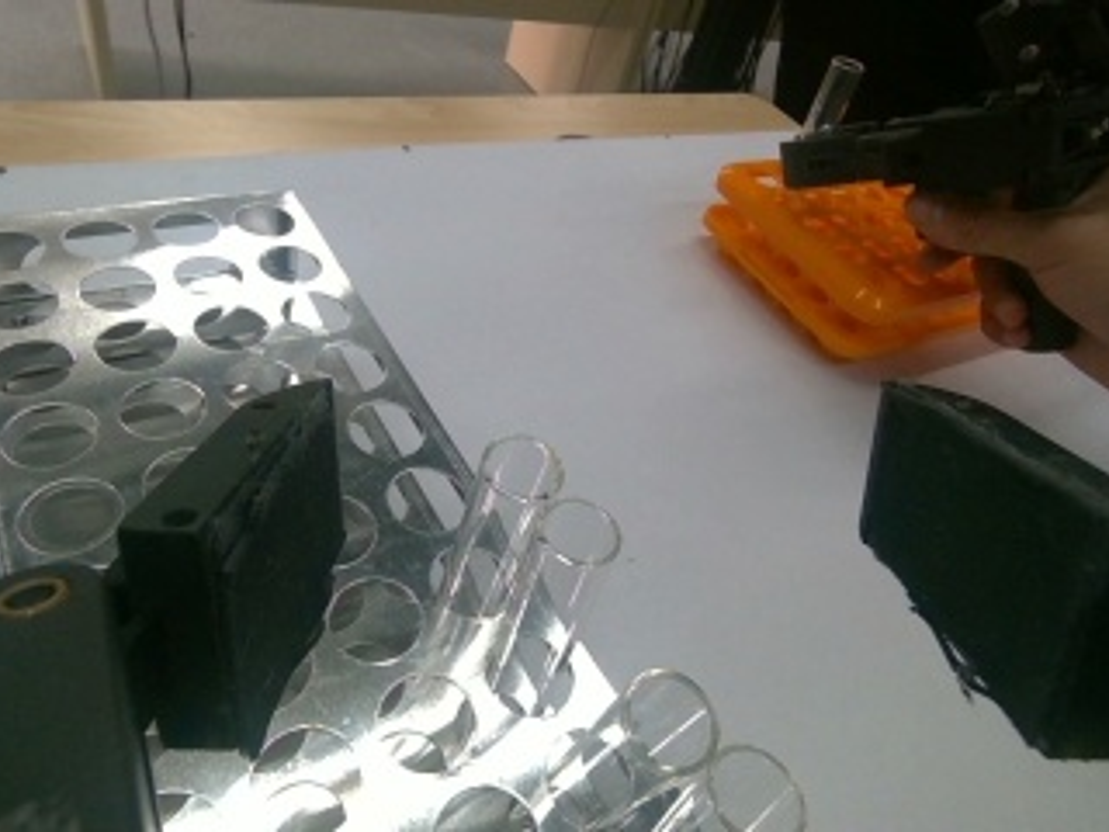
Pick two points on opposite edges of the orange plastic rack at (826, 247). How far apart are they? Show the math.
Real size ≈ 13.3 cm
Edge pixels: (751, 160), (934, 335)
Size in the image = √((934 - 751)² + (335 - 160)²) = 253 px
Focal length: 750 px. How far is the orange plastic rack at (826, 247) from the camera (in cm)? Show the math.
Depth = focal length × real size / size in the image = 750 × 13.3 / 253 = 39.4 cm
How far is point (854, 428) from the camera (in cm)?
34.9
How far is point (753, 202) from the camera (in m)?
0.386
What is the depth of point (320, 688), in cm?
13.9
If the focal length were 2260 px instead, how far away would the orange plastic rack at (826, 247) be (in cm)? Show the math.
Depth = focal length × real size / size in the image = 2260 × 13.3 / 253 = 118.8 cm
